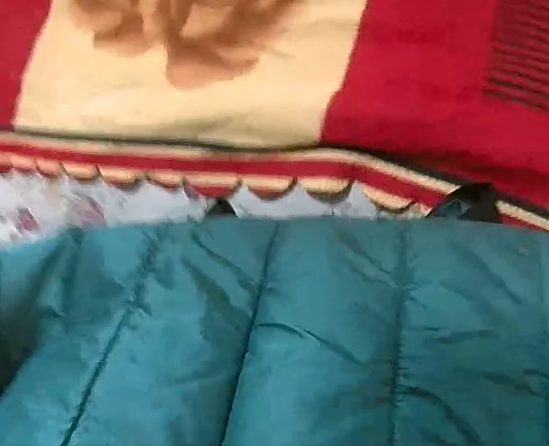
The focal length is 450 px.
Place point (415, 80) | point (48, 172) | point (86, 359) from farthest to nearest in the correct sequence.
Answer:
1. point (48, 172)
2. point (415, 80)
3. point (86, 359)

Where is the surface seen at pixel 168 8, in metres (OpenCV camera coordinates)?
(-0.079, -0.157, 0.292)

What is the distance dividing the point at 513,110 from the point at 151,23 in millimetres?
241

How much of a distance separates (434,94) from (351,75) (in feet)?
0.153

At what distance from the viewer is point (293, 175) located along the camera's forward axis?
10.41 inches

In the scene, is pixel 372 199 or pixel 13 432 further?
pixel 372 199

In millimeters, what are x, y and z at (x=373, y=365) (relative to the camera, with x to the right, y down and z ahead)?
(27, 39, 117)

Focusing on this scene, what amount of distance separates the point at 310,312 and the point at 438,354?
0.133 ft

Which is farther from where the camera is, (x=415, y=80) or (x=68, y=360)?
(x=415, y=80)

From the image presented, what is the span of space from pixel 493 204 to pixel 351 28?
0.429ft

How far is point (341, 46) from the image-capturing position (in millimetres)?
252

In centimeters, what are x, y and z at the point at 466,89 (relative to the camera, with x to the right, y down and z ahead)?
(9.9, -8.0, 22.9)

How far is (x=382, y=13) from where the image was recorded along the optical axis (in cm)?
24.5

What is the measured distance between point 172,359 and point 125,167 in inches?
7.88

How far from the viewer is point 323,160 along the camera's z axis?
25.6cm

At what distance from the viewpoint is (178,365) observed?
132 mm

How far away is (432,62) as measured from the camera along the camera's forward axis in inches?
9.25

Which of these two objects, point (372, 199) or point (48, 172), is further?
point (48, 172)

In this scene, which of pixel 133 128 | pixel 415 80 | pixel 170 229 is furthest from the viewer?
pixel 133 128

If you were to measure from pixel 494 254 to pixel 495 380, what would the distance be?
0.166ft

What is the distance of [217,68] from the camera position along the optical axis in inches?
10.88

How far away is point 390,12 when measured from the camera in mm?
244

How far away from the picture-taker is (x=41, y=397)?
5.48 inches
